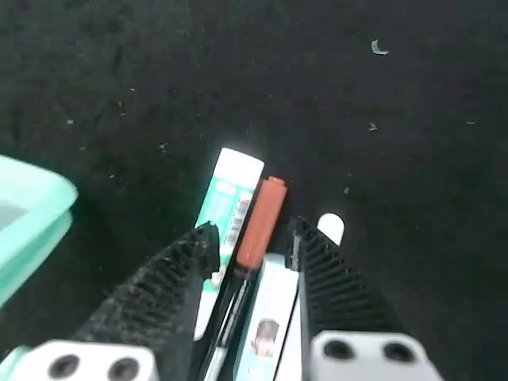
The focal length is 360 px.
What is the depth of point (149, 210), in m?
0.17
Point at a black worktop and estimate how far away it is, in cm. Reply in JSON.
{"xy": [357, 95], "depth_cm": 16.8}
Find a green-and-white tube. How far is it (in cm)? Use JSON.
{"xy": [231, 194], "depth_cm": 15.3}
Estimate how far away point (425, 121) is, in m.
0.17
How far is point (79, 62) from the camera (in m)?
0.16
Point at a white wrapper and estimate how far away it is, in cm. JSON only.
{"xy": [266, 318], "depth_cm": 15.7}
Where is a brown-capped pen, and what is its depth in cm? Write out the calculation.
Position in the image: (261, 218)
Endpoints: (232, 276), (254, 284)
Apparent size = sqrt((254 - 232)**2 + (284 - 276)**2) = 23 px
Real size ~ 1.0 cm
Distance = focal length * real size / apparent size = 360 * 1.0 / 23 = 15.7 cm
